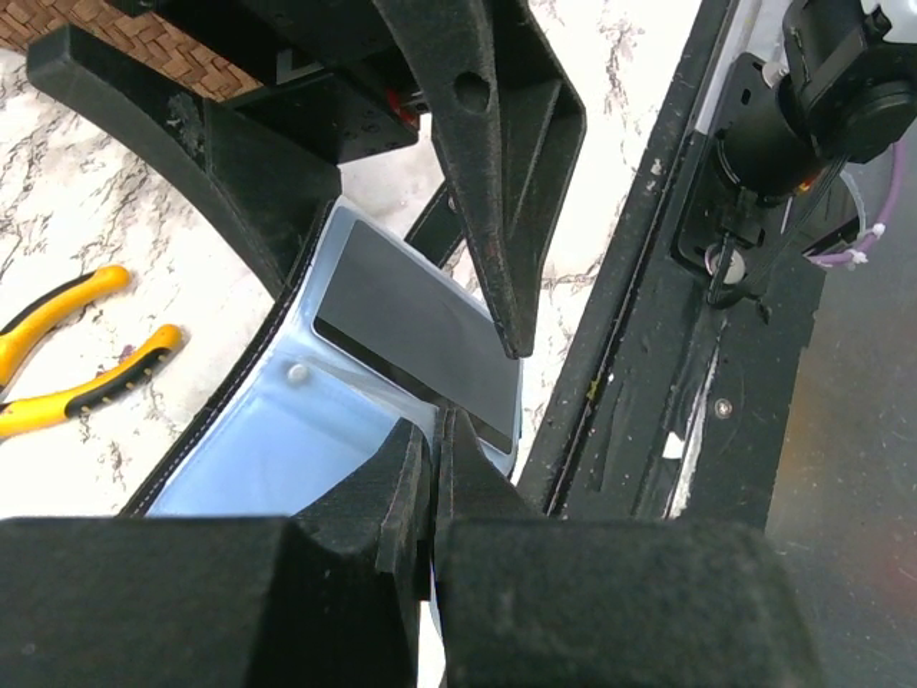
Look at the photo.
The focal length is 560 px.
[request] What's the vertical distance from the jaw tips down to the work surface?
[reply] ~147 millimeters.
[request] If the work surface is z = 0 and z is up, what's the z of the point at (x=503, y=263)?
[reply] ~161 millimeters.
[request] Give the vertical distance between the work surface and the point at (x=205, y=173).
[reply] ~138 millimeters.
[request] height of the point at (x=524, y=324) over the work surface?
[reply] ~146 millimeters.
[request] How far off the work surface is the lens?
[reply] ~293 millimeters.
